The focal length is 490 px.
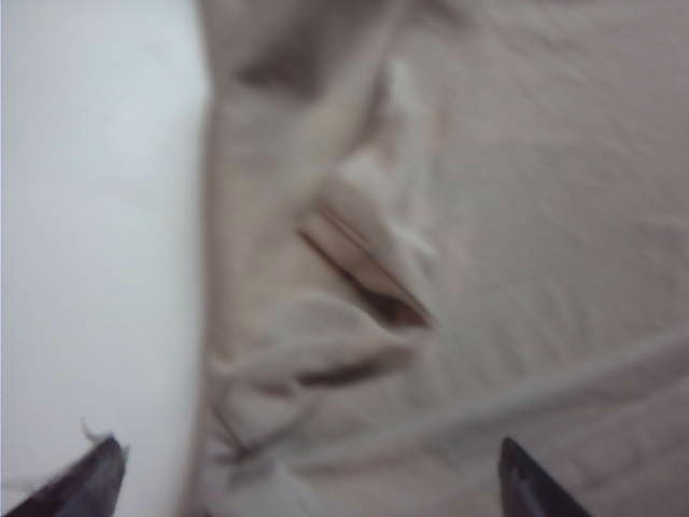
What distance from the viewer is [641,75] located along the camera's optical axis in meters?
0.285

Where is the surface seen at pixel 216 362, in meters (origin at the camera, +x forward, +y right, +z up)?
(0.195, -0.055, -0.041)

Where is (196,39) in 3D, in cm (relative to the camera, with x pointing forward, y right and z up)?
(21.1, -6.8, 9.5)

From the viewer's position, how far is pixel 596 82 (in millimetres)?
271

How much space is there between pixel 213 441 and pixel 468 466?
0.373 ft

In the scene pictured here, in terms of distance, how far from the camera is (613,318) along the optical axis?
0.860 ft

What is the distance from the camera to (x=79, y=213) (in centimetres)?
18.8

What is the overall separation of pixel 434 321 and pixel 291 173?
94 millimetres

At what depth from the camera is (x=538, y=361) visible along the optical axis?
0.243m

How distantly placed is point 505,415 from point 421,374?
48 millimetres

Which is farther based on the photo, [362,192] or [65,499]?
[362,192]

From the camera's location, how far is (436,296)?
0.231 metres

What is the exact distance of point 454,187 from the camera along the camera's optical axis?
0.780 feet

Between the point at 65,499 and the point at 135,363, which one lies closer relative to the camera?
the point at 65,499

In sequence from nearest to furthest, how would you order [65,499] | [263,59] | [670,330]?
[65,499] → [263,59] → [670,330]

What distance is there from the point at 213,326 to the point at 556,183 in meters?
0.183

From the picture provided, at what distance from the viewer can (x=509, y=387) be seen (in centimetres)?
23.6

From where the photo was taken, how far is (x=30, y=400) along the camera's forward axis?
0.570 ft

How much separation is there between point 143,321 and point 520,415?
17.5 cm

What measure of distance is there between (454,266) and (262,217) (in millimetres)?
95

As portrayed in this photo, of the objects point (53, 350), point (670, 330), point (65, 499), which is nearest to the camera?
point (65, 499)

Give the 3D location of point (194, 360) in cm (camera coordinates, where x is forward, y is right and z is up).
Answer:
(19.3, -6.3, -4.0)

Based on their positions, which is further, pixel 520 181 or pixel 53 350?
pixel 520 181
